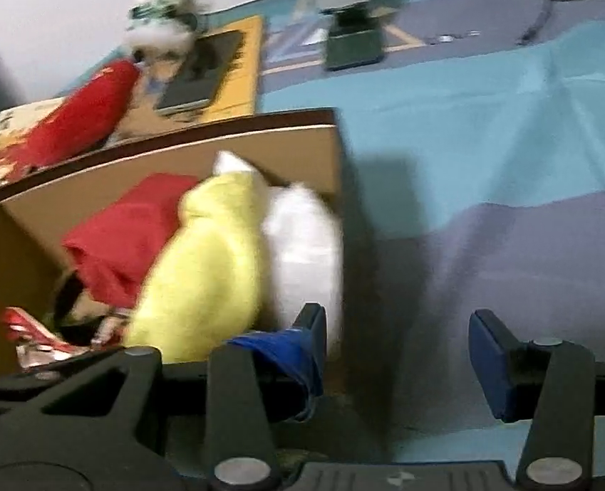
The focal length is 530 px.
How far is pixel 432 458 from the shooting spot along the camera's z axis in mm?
272

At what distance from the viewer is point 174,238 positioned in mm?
317

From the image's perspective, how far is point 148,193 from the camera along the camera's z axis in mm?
348

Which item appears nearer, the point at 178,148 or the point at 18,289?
the point at 178,148

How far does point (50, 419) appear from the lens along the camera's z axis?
0.074 meters

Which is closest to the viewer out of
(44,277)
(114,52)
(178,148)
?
(178,148)

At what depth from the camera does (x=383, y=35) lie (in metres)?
0.575

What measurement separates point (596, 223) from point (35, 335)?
395 millimetres

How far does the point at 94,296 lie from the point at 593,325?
0.328 m

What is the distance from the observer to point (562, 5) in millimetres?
512

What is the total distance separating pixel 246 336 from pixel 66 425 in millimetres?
49

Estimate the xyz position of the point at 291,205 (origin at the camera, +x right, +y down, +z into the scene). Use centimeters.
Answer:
(-0.7, -2.4, 32.2)

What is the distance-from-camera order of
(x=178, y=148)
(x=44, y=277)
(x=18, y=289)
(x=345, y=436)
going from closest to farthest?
(x=345, y=436)
(x=178, y=148)
(x=18, y=289)
(x=44, y=277)

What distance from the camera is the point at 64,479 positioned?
0.201ft

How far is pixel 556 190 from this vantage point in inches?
14.23

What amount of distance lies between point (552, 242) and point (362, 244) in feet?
0.439

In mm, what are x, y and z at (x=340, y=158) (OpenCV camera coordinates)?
(22, -50, 302)

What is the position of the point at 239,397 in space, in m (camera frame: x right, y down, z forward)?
(-0.011, 0.025, 0.085)

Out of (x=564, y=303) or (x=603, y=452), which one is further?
(x=564, y=303)

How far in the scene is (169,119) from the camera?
0.564 m

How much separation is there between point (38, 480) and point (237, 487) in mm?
28

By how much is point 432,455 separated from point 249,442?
0.232 m

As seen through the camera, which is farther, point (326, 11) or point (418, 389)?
point (326, 11)
